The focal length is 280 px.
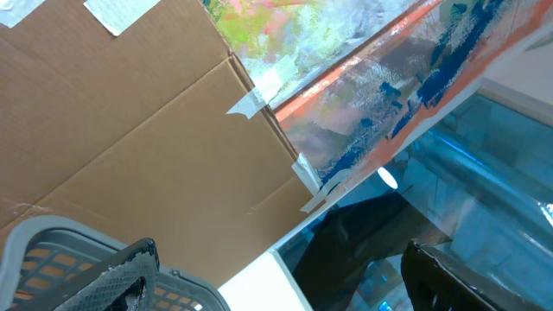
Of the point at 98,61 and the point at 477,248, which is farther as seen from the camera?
the point at 477,248

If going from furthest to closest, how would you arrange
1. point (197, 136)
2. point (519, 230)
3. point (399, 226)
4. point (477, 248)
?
point (477, 248), point (519, 230), point (399, 226), point (197, 136)

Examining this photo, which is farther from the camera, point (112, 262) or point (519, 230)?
point (519, 230)

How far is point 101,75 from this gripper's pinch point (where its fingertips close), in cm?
41.4

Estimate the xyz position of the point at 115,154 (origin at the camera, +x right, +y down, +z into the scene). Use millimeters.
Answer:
(-275, -3, 471)

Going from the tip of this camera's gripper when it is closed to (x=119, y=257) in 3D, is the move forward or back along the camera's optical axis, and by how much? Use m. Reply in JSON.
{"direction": "back", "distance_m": 0.019}

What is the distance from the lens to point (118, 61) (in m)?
0.393

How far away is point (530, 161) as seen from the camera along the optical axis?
1.967 meters

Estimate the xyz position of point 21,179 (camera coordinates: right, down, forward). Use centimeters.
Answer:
(-38.9, 3.5, 42.0)

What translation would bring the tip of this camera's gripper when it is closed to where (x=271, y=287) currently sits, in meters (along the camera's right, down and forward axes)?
(-0.020, 0.368, 0.760)

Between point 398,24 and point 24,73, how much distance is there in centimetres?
67.2

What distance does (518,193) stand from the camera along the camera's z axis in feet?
6.979

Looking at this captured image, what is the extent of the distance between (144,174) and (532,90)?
1.103 meters

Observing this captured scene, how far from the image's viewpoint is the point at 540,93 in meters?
0.832

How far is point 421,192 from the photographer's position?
10.340 feet

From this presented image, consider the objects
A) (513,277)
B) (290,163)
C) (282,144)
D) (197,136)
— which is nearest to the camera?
(197,136)

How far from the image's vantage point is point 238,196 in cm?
68.5

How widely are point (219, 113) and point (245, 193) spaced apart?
0.796 feet

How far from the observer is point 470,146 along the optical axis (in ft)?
7.688

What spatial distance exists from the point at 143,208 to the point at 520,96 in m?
1.112

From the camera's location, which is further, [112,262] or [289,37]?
[289,37]

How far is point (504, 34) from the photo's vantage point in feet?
2.758

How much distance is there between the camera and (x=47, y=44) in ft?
1.127

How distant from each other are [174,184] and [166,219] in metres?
0.101

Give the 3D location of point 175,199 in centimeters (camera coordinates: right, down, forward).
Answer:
(-21.8, 9.4, 59.6)

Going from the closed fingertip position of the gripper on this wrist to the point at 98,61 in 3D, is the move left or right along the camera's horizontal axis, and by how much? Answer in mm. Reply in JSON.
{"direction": "left", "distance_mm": 245}

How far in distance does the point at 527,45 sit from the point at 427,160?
207.5cm
